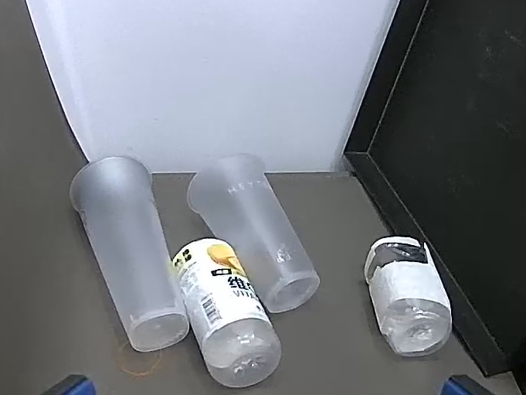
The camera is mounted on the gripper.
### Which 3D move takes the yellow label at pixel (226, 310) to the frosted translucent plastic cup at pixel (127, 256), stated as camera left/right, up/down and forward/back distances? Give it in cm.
left: 9.0 centimeters, up: 4.1 centimeters, forward: 4.3 centimeters

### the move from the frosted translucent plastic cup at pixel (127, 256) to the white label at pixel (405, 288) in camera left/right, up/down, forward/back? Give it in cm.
right: 24.2 centimeters, down: 2.8 centimeters, forward: 0.0 centimeters

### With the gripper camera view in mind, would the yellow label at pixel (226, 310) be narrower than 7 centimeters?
yep

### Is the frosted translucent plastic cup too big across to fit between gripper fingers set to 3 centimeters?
yep

